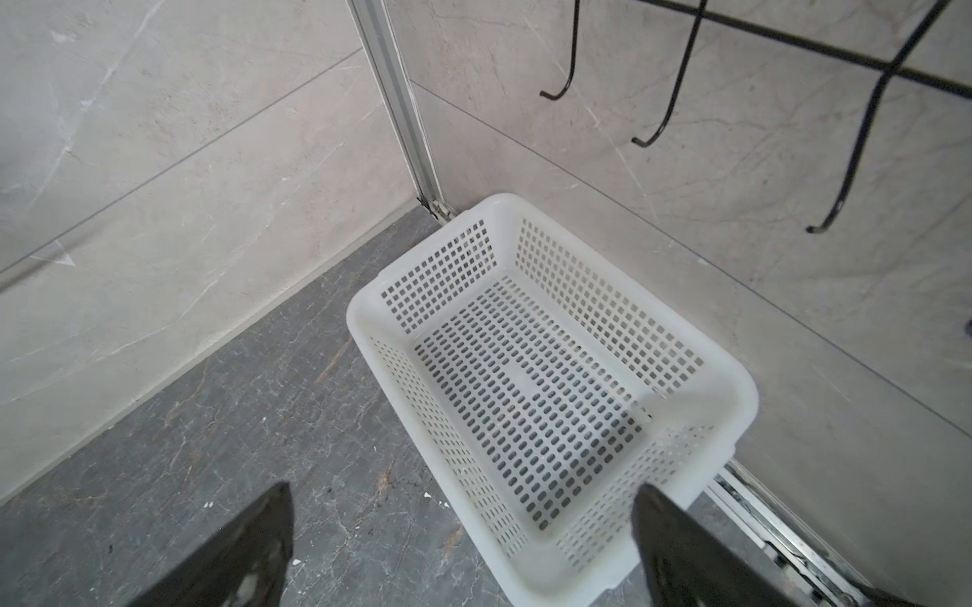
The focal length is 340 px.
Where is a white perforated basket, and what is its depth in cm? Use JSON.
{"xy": [364, 310], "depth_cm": 40.8}
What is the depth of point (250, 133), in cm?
43.7
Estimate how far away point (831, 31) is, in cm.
14.4
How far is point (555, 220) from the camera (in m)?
0.404
